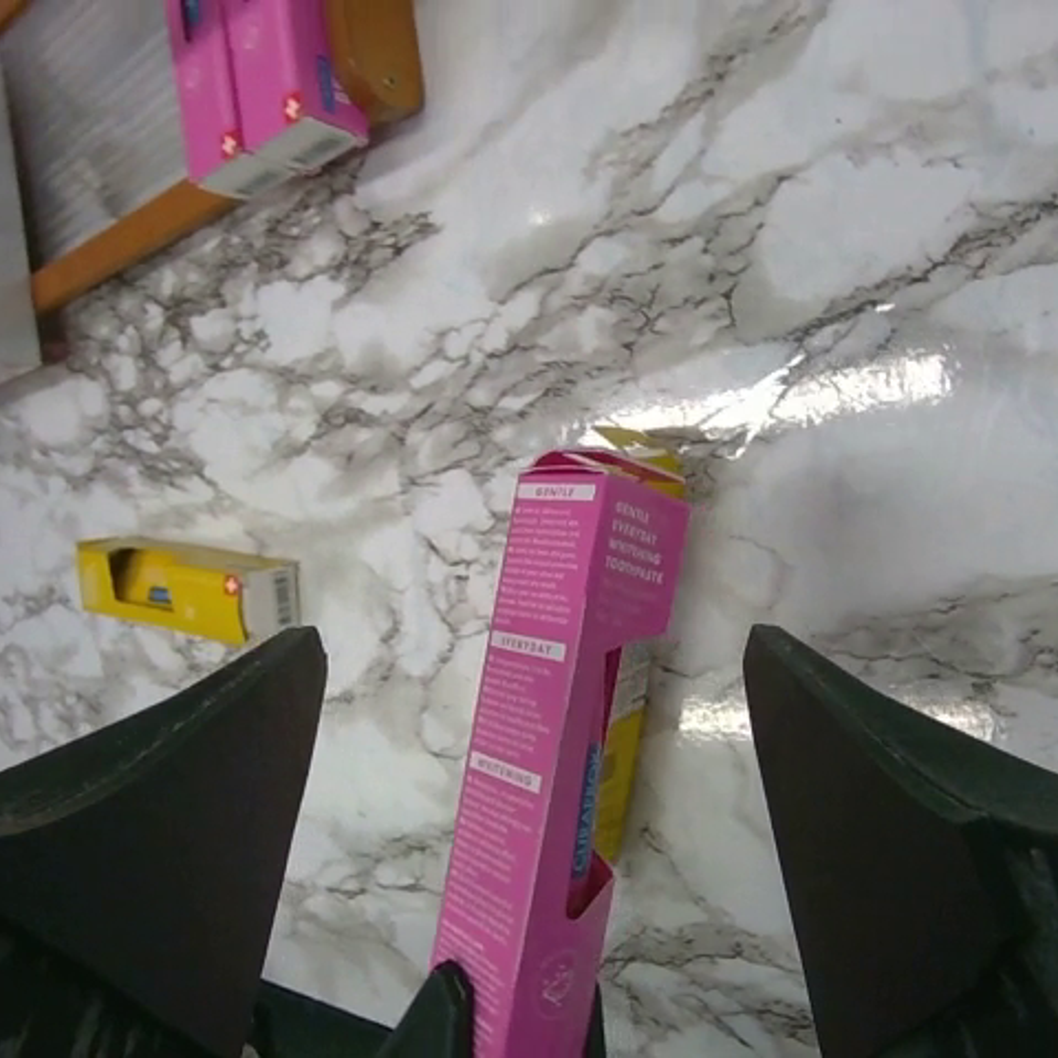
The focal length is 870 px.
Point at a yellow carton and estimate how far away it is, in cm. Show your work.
Location: (214, 594)
Edges: (180, 629), (194, 548)
Span in pixels = √((194 − 180)² + (629 − 548)²) = 82 px
True span ≈ 4.3 cm
Depth = focal length × true span / span in pixels = 870 × 4.3 / 82 = 45.6 cm
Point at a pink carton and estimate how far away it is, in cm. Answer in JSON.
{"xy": [303, 122], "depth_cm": 32.2}
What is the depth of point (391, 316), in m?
0.382
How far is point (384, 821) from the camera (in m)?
0.420
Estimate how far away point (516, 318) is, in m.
0.344
